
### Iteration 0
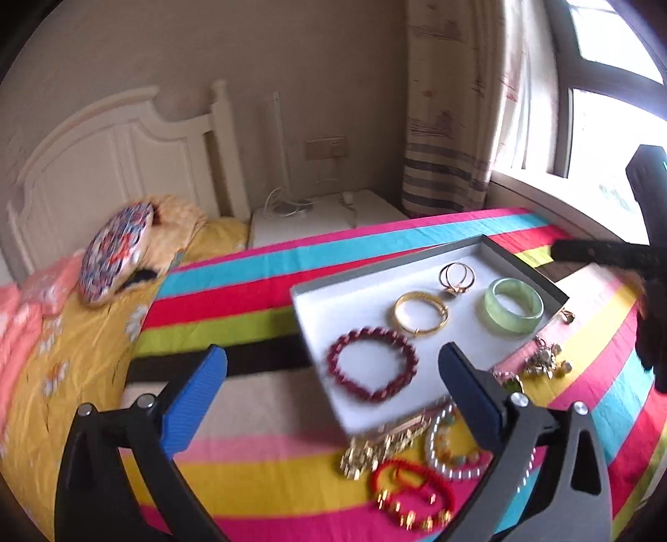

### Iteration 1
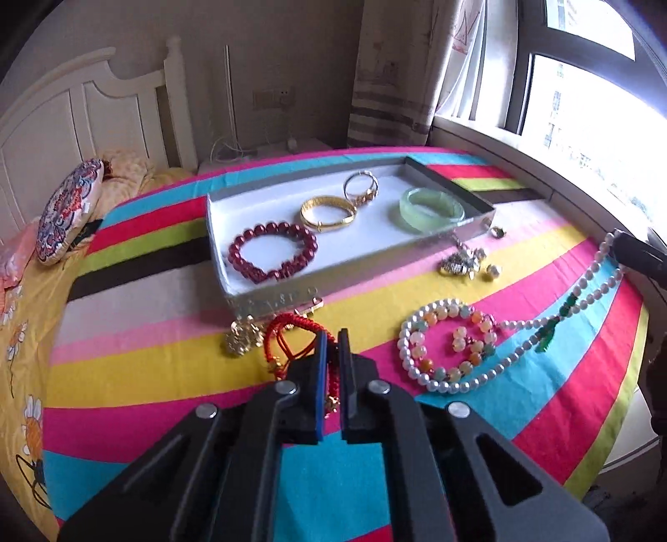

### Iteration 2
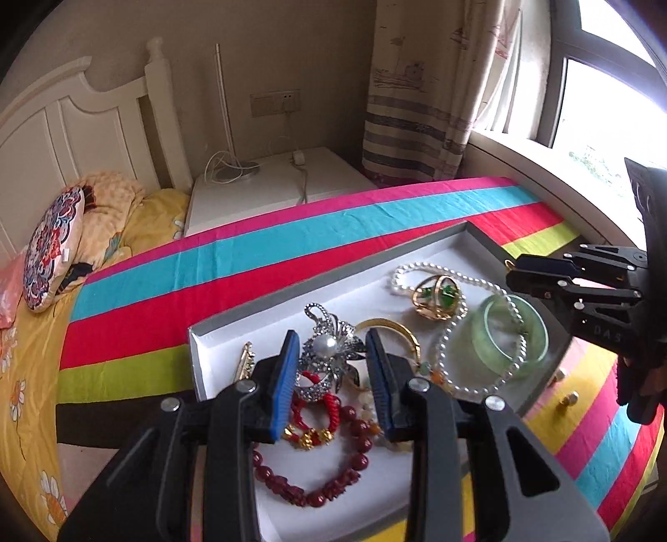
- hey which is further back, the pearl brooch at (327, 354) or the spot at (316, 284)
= spot at (316, 284)
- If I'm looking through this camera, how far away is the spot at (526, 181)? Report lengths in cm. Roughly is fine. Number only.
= 41
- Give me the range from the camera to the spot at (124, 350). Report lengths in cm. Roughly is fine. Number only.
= 18
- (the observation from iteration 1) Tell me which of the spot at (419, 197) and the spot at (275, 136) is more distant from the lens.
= spot at (275, 136)
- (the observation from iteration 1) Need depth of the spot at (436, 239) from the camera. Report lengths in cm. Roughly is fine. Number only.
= 22
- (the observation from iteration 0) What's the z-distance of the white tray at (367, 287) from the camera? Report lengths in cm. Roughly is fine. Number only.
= 30
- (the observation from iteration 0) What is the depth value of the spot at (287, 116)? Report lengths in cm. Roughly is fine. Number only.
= 85
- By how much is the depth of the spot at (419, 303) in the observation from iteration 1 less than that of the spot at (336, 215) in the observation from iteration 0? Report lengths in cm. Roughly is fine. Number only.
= 66
